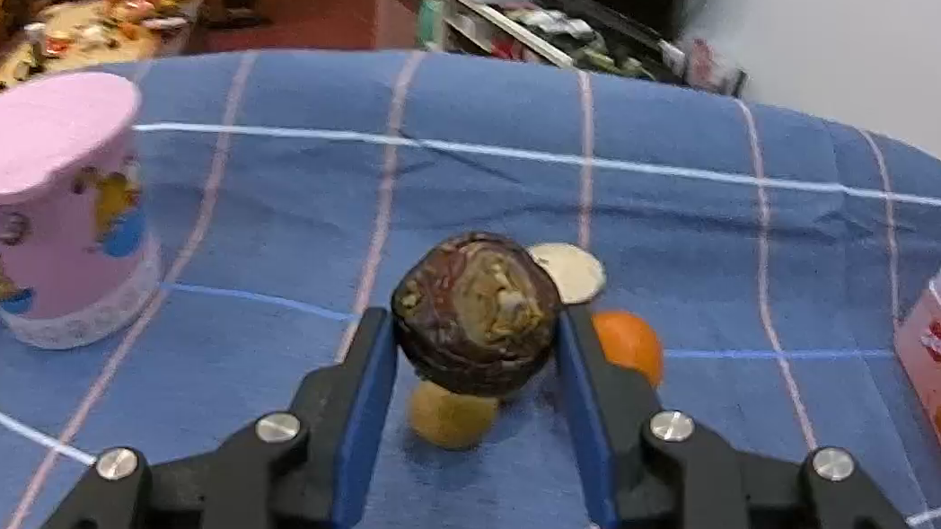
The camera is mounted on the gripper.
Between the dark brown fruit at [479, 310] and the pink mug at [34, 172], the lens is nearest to the dark brown fruit.
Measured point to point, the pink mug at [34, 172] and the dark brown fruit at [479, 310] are 5.8 in apart.
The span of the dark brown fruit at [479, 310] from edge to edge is 1.4 in.
